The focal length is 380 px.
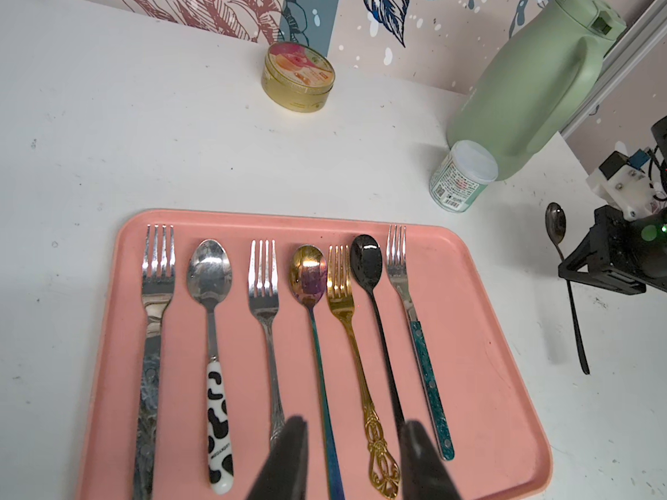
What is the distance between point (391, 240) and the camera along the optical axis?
1.486 ft

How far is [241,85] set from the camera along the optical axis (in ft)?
1.709

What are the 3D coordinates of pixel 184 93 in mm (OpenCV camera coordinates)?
(-183, -183, 476)

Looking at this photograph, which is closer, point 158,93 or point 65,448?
point 65,448

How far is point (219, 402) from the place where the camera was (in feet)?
0.983

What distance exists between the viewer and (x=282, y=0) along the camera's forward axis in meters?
0.566

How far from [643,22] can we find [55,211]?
961mm

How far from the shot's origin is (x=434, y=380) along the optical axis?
1.228 ft

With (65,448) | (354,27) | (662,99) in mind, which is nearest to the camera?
(65,448)

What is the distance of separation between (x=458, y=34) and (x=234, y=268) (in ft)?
1.936

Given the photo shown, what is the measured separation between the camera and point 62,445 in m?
0.272

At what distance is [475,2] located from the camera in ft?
2.065

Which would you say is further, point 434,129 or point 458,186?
point 434,129

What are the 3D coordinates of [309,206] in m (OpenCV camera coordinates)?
(-0.027, -0.049, 0.446)

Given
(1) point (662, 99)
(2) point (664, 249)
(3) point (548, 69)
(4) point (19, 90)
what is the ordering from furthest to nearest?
(1) point (662, 99) > (3) point (548, 69) > (4) point (19, 90) > (2) point (664, 249)

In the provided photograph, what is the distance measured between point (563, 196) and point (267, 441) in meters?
0.618

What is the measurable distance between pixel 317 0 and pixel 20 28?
0.378 meters

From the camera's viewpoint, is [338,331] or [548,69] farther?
[548,69]

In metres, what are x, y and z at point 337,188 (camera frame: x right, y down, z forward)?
(0.007, -0.073, 0.478)

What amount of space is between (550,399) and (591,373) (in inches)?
3.37

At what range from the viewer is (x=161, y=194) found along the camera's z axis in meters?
0.391

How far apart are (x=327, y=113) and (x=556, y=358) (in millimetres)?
421

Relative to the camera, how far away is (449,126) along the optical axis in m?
0.619
